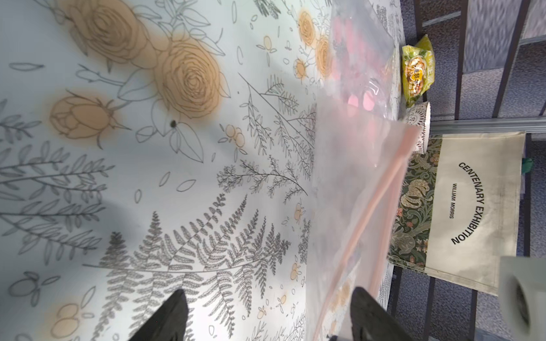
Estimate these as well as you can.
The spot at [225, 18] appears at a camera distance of 14 cm.
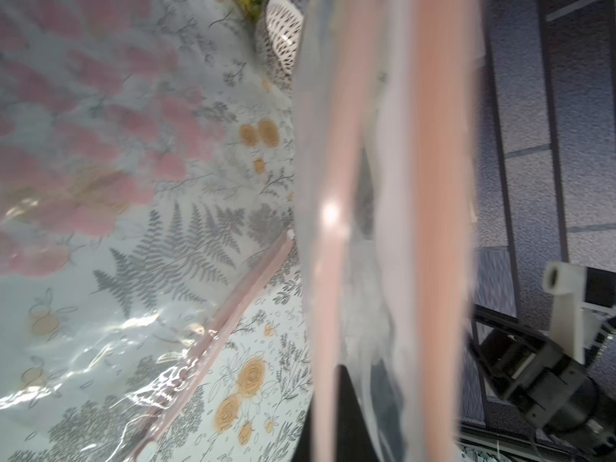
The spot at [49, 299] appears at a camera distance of 20 cm.
